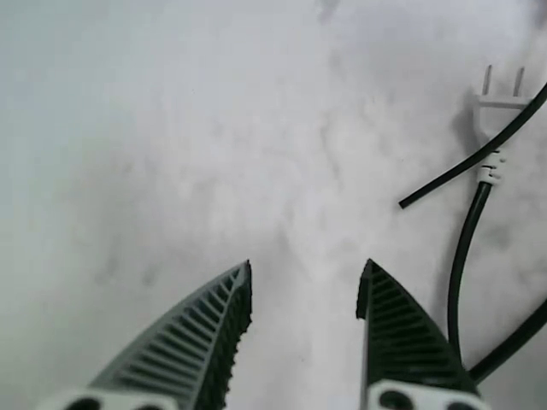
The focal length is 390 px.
the surface at 486,192 to the pronged plug @ 500,100 straight line: 4 centimeters
estimated 3D distance, the surface at 76,35 to the surface at 349,368: 21 centimeters
depth at the pronged plug @ 500,100: 15 centimeters
camera depth of the surface at 235,147: 18 centimeters
deeper of the surface at 76,35 and the surface at 430,249: The surface at 76,35
range to the surface at 204,153: 18 centimeters
the surface at 348,31 vs the surface at 486,192 closest: The surface at 486,192
distance camera to the surface at 349,368: 15 centimeters
